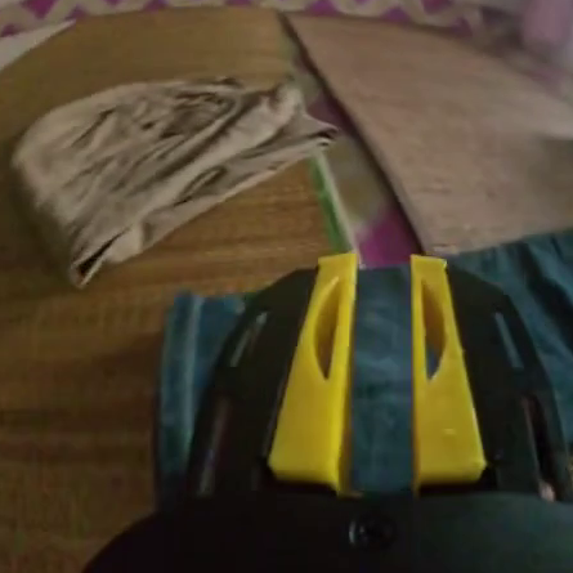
How long would a straight line from the surface at [278, 356] to the surface at [246, 104] be?
Answer: 0.527 m.
closer to camera: the surface at [183, 152] or the surface at [90, 459]?
Answer: The surface at [90, 459].
Estimate how far from the lens the surface at [191, 237] is.
Answer: 0.391 m.
